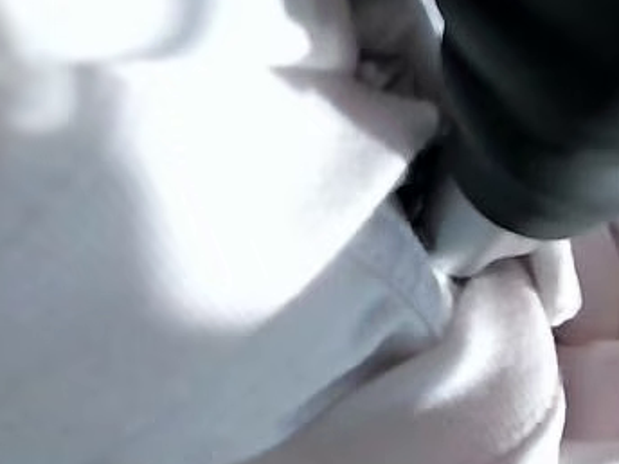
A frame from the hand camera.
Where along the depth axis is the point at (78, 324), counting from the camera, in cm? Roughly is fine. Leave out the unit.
7
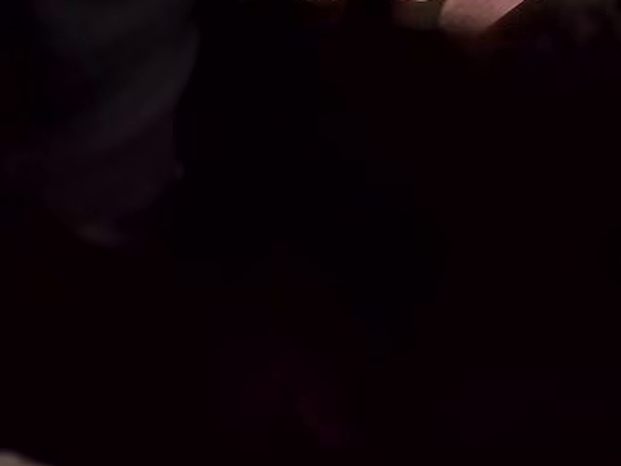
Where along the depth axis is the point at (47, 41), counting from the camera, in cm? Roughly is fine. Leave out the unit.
6
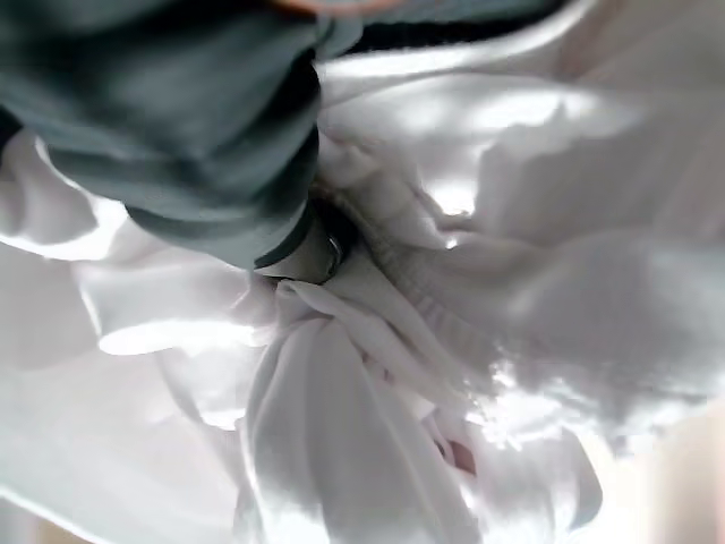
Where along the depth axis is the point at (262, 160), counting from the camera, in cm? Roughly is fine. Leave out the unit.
6
